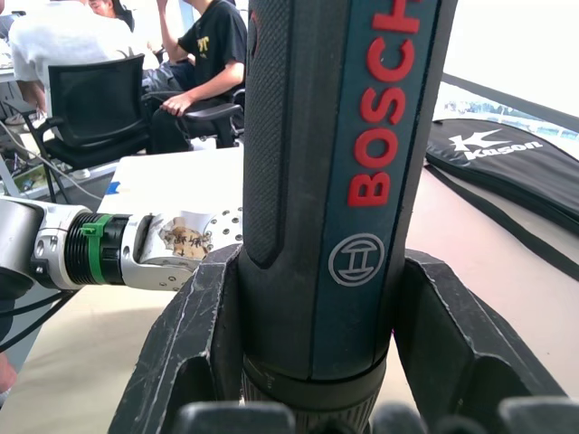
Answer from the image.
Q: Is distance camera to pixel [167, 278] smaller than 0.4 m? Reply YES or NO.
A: YES.
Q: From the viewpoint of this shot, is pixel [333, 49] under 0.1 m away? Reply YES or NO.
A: YES.
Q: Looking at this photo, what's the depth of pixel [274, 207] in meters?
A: 0.065 m.
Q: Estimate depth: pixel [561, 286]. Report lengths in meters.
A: 0.370 m.
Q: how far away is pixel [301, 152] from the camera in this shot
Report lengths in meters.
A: 0.060 m.
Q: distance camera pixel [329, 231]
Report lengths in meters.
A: 0.063 m.
